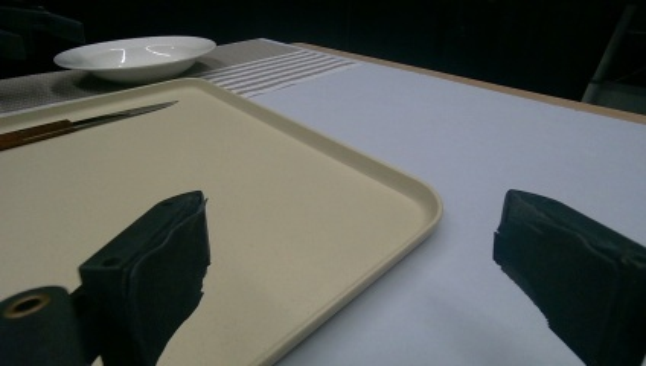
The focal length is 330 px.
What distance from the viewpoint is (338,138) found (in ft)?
0.991

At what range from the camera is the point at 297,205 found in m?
0.215

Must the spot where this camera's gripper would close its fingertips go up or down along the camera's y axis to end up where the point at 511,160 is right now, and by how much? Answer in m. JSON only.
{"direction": "up", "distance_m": 0.027}

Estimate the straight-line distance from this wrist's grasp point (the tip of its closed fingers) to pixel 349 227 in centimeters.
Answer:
8.7

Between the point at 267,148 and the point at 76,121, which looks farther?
the point at 76,121

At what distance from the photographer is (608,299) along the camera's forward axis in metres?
0.063

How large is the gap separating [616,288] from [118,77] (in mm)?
492

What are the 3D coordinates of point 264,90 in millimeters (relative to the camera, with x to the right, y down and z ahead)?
(-72, -118, 418)

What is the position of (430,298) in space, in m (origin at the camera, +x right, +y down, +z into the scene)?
(0.052, 0.055, 0.159)

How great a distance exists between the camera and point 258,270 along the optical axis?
170mm

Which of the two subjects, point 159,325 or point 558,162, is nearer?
point 159,325

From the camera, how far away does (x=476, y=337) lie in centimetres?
14.2

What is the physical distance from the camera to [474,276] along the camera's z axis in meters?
0.170

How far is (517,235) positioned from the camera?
86 mm

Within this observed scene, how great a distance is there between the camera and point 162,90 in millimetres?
400

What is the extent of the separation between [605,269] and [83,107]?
43.9cm

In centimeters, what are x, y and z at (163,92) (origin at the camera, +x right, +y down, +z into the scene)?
(-19.2, -11.2, 40.1)

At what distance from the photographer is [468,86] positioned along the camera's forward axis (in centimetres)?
42.9

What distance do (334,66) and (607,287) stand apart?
0.491 m

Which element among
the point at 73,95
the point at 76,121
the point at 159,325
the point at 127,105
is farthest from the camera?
the point at 73,95

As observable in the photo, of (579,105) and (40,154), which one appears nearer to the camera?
(40,154)

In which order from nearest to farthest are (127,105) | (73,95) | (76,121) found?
(76,121)
(127,105)
(73,95)

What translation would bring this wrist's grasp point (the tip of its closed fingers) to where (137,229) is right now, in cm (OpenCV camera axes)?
(-4.8, 0.1, -4.3)

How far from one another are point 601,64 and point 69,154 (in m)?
1.669

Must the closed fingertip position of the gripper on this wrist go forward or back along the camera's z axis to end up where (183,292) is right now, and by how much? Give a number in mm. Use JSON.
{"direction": "back", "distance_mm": 38}

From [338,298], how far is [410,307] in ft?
0.121

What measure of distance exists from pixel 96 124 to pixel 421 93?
0.356 meters
